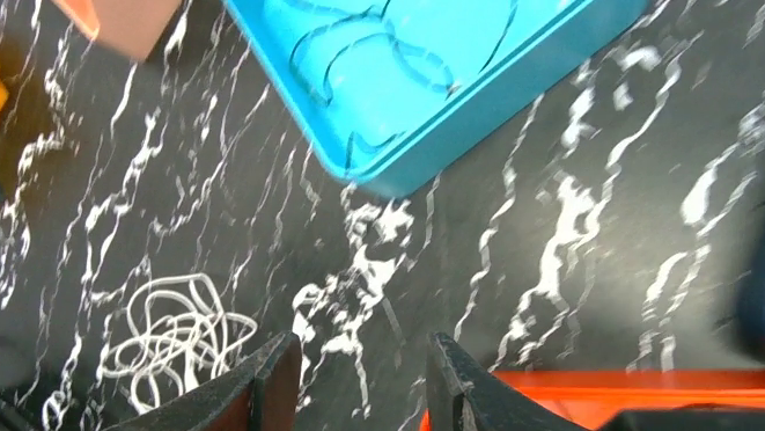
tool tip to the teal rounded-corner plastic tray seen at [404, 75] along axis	20.7cm
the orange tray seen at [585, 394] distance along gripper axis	1.6cm
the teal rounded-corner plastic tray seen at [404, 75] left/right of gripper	right
